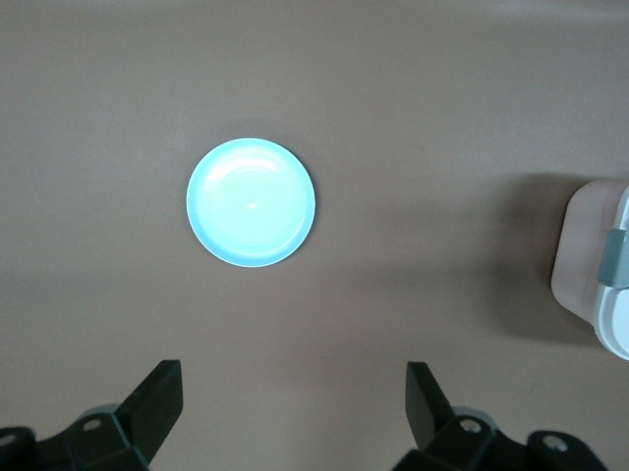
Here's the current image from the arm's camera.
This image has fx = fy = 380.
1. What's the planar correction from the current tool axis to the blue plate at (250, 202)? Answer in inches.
3.5 in left; 3.2 in up
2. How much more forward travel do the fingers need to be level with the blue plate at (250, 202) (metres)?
0.402 m
